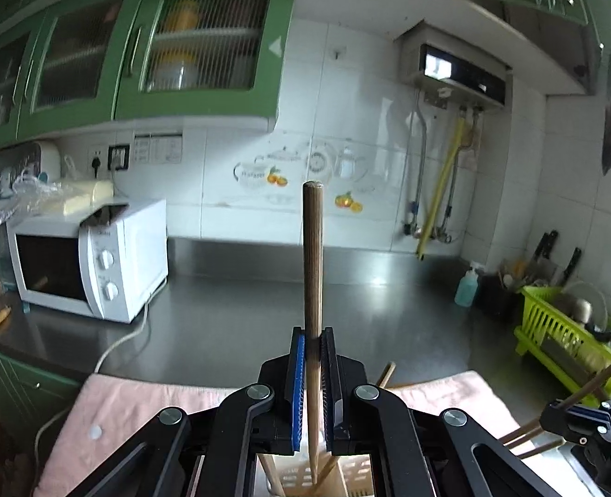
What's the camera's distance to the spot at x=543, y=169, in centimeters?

~80.7 cm.

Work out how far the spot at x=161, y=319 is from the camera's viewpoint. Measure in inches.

~24.9 in.

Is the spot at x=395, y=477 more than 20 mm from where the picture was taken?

Yes.

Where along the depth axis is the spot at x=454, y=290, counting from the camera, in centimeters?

~102.0 cm.

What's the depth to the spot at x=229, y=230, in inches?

~36.2 in.

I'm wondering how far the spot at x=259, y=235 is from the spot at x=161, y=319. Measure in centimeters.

~42.8 cm.

